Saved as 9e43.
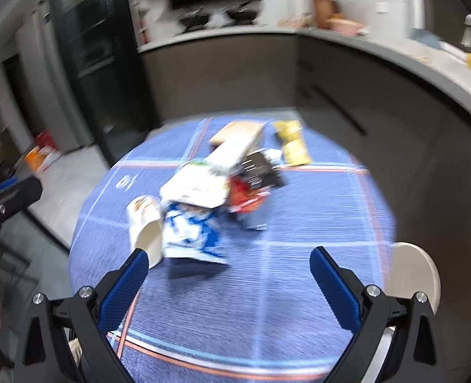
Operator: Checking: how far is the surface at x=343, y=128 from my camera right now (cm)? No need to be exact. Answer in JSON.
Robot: {"estimate_cm": 91}
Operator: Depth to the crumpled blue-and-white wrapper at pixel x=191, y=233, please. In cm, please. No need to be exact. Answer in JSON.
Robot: {"estimate_cm": 22}
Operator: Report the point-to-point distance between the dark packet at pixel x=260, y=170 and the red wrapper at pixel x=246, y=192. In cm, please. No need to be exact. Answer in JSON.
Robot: {"estimate_cm": 5}
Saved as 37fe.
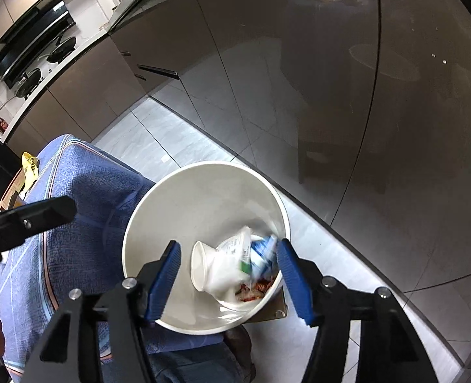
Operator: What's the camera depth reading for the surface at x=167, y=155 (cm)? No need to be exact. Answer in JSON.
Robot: {"estimate_cm": 103}
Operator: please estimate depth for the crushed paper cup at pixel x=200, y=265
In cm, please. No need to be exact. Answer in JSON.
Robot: {"estimate_cm": 29}
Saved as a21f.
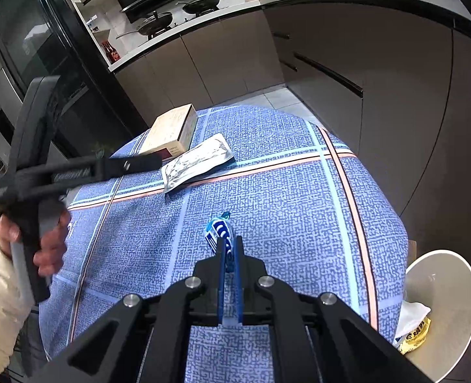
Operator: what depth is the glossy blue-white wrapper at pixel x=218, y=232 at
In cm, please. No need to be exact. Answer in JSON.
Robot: {"estimate_cm": 14}
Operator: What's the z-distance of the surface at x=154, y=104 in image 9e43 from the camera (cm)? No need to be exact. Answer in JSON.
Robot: {"estimate_cm": 157}
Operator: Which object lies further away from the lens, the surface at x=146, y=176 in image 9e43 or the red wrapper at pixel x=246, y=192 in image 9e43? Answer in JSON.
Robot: {"estimate": "surface at x=146, y=176 in image 9e43"}
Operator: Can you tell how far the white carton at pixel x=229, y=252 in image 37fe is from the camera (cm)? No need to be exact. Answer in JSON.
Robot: {"estimate_cm": 28}
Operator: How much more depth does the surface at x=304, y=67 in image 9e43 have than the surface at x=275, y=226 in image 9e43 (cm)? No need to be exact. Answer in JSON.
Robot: {"estimate_cm": 96}
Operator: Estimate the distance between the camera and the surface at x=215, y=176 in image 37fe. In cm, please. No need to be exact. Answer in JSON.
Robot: {"estimate_cm": 26}
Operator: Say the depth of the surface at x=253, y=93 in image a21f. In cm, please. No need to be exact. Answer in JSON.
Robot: {"estimate_cm": 153}
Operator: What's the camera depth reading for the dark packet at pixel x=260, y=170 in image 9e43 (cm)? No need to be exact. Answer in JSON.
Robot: {"estimate_cm": 29}
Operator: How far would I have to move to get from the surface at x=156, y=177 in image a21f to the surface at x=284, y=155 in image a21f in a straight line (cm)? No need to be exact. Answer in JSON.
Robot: {"estimate_cm": 18}
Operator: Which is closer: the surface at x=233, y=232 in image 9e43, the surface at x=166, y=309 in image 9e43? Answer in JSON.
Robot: {"estimate": "surface at x=166, y=309 in image 9e43"}
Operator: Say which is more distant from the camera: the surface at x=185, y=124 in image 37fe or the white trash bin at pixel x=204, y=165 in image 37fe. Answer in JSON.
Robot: {"estimate": "surface at x=185, y=124 in image 37fe"}
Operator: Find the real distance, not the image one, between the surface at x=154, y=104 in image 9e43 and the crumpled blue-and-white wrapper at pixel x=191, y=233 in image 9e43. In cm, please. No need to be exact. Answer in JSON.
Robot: {"estimate_cm": 172}
